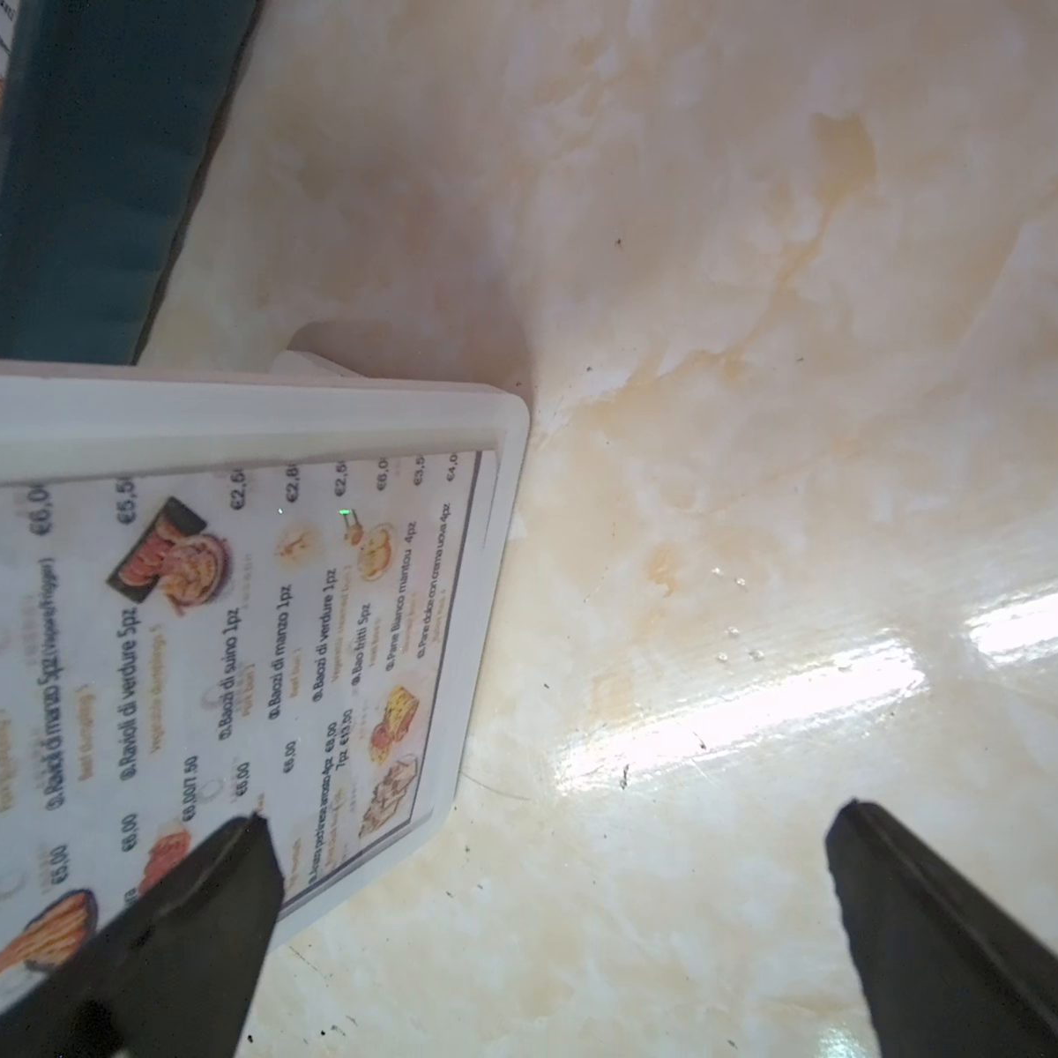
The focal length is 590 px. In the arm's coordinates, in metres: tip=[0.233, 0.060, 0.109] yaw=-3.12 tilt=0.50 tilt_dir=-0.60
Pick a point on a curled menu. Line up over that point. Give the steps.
Curled menu: pixel (49, 674)
Where the gripper would land: (692, 618)
Gap right in the image ≈ -0.097 m
Gap up in the image ≈ 0.017 m, after correcting for the viewing angle (in raw pixels, the point is below the landing spot)
Image right, in the arm's axes = (cos(yaw), sin(yaw)) = (cos(-3.12), sin(-3.12)) = (-1.000, -0.022)
Image up, in the arm's axes = (-sin(yaw), cos(yaw)) = (0.022, -1.000)
Move = gap right × image right + gap up × image up = -0.097 × (-1.000, -0.022) + 0.017 × (0.022, -1.000) = (0.097, -0.015) m
Target = tip + move = (0.233, 0.060) + (0.097, -0.015) = (0.330, 0.045) m
Distance to move = √(0.097² + (-0.015)²) = 0.098 m
Lined up before the move (within 0.02 m)? 0.098 ≥ 0.02, so no
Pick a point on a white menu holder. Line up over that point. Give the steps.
White menu holder: pixel (120, 428)
Where the gripper would land: (692, 618)
Gap right in the image ≈ -0.082 m
Gap up in the image ≈ 0.061 m
Image right, in the arm's axes = (cos(yaw), sin(yaw)) = (cos(-3.12), sin(-3.12)) = (-1.000, -0.022)
Image up, in the arm's axes = (-sin(yaw), cos(yaw)) = (0.022, -1.000)
Move = gap right × image right + gap up × image up = -0.082 × (-1.000, -0.022) + 0.061 × (0.022, -1.000) = (0.083, -0.059) m
Target = tip + move = (0.233, 0.060) + (0.083, -0.059) = (0.316, 0.001) m
Distance to move = √(0.083² + (-0.059)²) = 0.102 m
Lined up before the move (within 0.02 m)? 0.102 ≥ 0.02, so no
